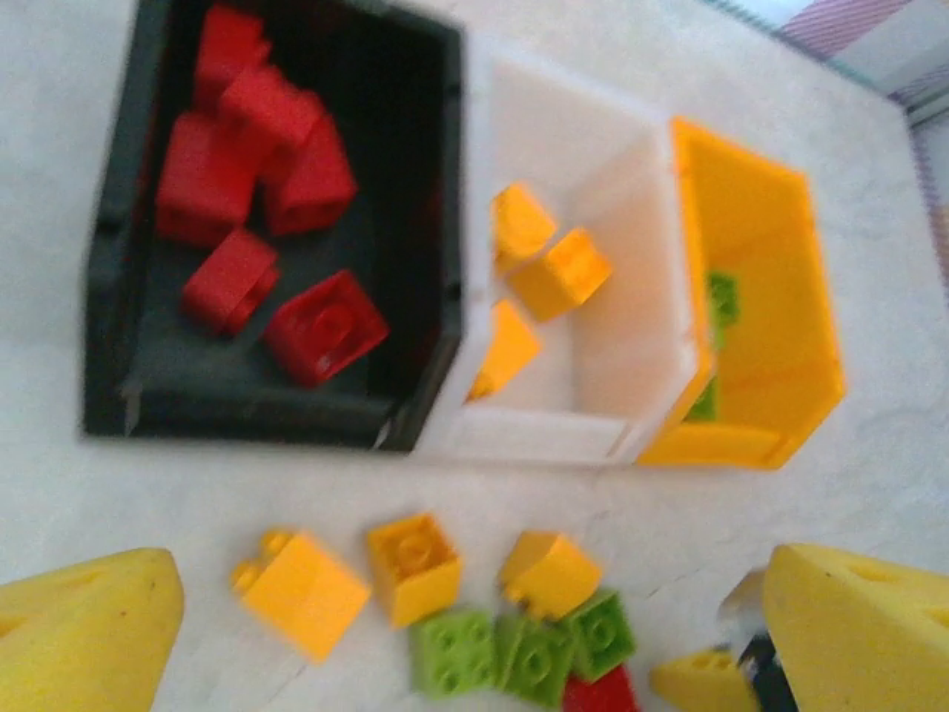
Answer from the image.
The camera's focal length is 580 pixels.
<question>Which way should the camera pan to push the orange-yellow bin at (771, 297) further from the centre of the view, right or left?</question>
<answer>left</answer>
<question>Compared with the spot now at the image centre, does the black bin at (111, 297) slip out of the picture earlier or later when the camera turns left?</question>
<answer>later</answer>
